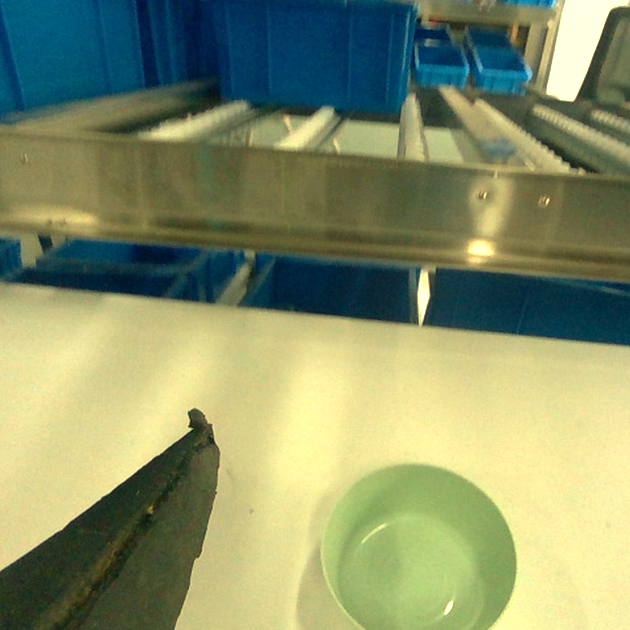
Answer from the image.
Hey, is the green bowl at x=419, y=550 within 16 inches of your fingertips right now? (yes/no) Yes.
